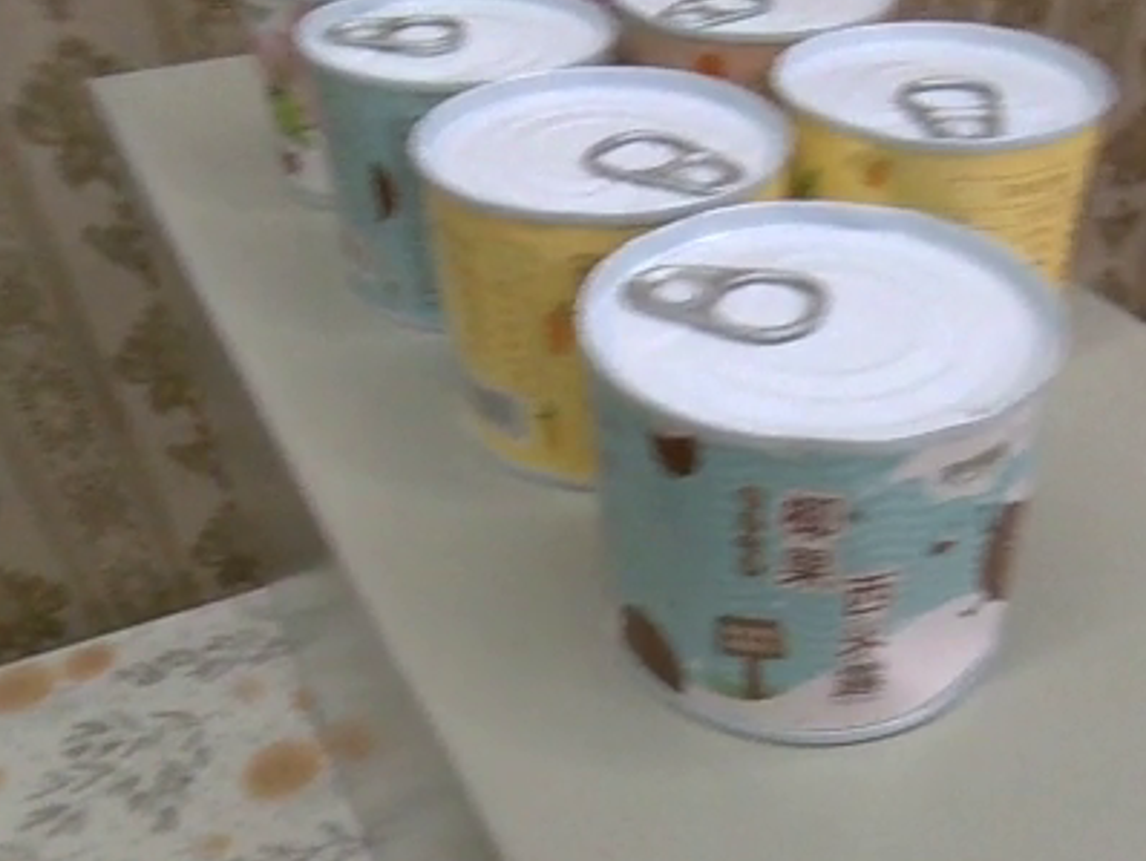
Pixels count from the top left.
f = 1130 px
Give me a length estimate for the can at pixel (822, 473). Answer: 9.6 cm
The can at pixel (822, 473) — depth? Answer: 15.1 cm
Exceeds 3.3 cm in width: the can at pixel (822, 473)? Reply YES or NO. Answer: YES
